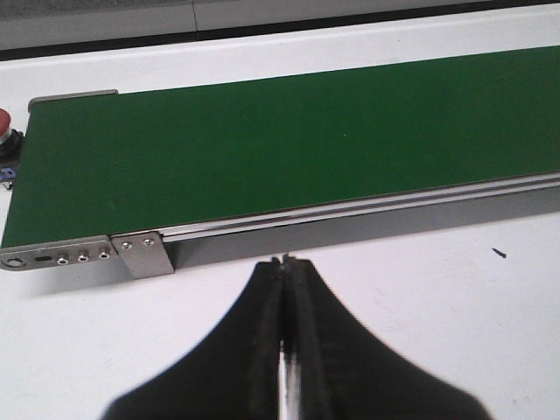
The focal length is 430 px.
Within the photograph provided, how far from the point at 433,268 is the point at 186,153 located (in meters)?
0.23

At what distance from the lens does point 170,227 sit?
0.32 metres

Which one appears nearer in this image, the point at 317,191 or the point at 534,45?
the point at 317,191

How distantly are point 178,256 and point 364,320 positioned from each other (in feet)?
0.55

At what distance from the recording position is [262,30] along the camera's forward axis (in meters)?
0.57

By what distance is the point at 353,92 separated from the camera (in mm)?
399

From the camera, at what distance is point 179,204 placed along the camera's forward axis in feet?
1.08

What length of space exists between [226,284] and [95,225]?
115 mm

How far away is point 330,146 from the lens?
0.36m

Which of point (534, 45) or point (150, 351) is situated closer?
point (150, 351)

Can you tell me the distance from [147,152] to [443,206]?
27.7 cm

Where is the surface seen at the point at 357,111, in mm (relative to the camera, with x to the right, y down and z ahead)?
(69, -71, 385)

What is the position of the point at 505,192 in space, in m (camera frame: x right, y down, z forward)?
(0.185, 0.002, 0.357)

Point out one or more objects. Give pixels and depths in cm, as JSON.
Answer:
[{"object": "red button", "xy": [4, 122], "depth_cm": 36.9}]

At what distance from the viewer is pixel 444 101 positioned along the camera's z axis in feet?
1.29

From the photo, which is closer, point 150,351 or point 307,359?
point 307,359

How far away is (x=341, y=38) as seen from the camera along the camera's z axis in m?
0.56

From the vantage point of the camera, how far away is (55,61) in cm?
52.4
